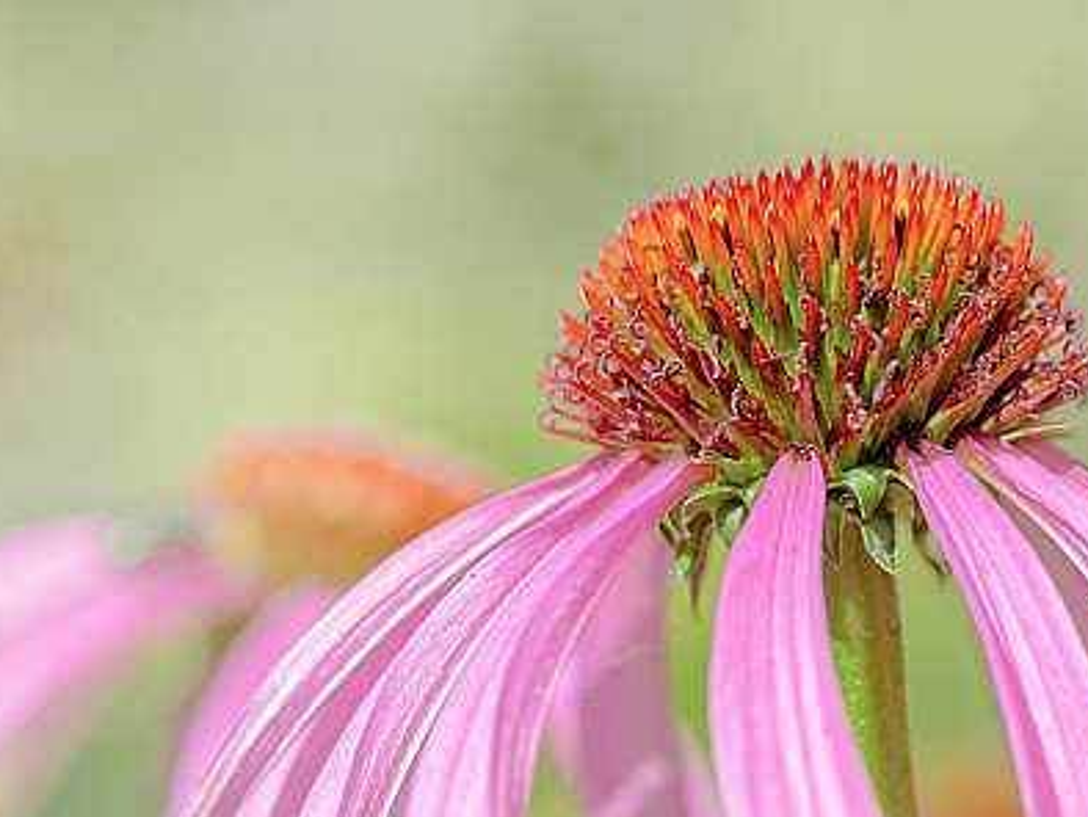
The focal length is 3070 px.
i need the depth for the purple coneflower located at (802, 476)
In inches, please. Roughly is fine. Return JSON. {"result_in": 7}
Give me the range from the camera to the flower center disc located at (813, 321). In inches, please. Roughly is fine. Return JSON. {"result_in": 8}
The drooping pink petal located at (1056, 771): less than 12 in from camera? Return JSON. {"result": true}
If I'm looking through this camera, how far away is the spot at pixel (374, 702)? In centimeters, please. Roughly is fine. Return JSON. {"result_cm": 18}
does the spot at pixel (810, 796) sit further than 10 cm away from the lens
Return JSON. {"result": true}
